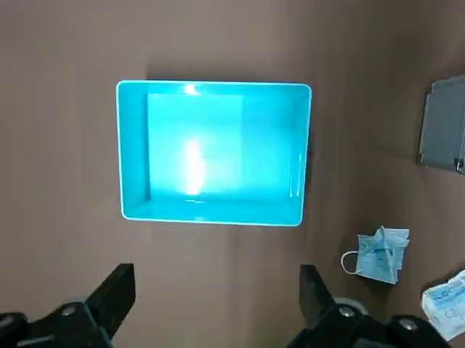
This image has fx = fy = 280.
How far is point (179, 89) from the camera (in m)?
0.516
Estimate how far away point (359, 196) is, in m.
0.580
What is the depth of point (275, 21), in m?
0.525
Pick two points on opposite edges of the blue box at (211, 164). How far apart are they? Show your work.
True size ≈ 24.3 cm
Edges: (210, 222), (214, 82)
Apparent size = √((214 - 210)² + (222 - 82)²) = 140 px
